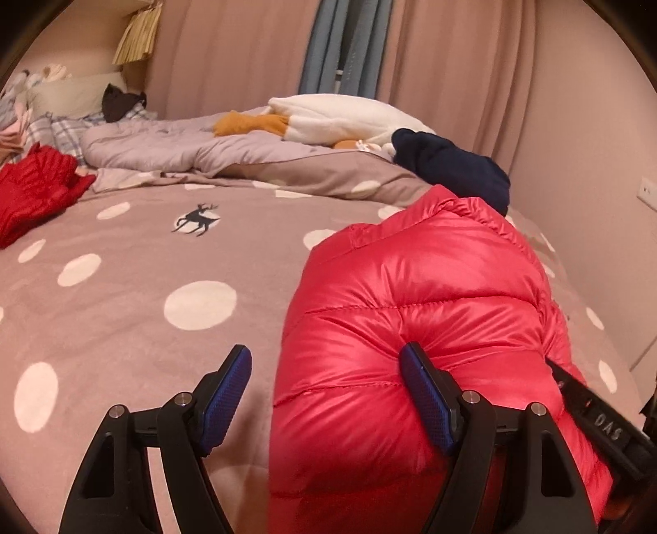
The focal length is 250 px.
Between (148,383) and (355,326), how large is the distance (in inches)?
5.94

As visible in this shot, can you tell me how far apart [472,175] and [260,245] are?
19.73 inches

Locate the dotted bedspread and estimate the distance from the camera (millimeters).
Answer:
(123, 312), 175 millimeters

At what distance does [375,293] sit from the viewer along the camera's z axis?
125mm

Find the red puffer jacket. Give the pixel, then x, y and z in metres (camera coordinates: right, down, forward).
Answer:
(411, 296), at (0.041, 0.008, 0.121)

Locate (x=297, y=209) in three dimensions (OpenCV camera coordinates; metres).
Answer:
(-0.051, -0.118, 0.404)

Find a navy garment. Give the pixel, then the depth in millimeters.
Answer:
(452, 164), 493 millimeters

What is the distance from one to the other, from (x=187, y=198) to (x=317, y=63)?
1091mm

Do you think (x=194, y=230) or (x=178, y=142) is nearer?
(x=194, y=230)

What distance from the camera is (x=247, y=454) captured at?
0.393ft

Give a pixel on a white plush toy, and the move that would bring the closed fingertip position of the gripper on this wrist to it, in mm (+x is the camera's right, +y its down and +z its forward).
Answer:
(341,119), offset (36, -467, 452)

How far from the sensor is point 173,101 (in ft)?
3.295

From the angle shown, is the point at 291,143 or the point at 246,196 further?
the point at 291,143

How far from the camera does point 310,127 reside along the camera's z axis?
58.5 centimetres

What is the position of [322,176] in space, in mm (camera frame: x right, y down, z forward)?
(-10, -198, 452)

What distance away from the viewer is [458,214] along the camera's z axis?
0.475 feet

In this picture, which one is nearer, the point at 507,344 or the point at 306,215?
the point at 507,344

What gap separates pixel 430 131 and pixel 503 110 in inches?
31.03

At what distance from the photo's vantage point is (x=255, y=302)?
227mm

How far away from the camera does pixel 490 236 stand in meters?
0.129

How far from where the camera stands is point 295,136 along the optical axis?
1.961 feet
